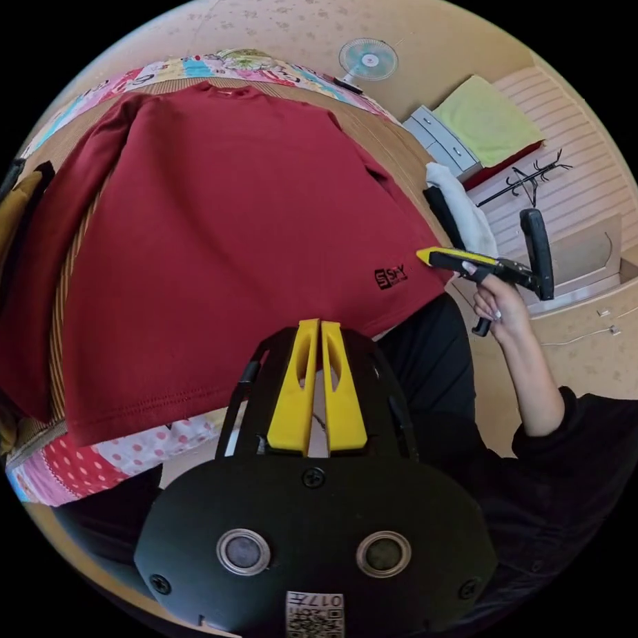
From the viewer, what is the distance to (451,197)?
494 mm

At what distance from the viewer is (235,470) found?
0.044m

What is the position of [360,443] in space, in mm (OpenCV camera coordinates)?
(14, 44, 59)

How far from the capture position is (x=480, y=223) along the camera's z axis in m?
0.503

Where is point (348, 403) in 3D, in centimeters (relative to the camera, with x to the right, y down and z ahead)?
(1.2, 3.4, 7.3)

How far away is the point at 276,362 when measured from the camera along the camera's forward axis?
91 mm

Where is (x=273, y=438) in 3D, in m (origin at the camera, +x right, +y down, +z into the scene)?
(-0.017, 0.042, 0.060)

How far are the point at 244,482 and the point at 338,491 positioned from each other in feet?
0.089

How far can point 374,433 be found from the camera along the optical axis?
6.2 centimetres

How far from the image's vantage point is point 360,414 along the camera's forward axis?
0.225 ft

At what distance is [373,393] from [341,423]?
2.0 centimetres

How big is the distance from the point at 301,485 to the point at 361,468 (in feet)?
0.060

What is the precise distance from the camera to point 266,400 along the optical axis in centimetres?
7.4

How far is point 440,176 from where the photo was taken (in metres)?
0.491

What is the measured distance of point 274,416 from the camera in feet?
0.221

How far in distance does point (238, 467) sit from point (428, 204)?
75.9 centimetres
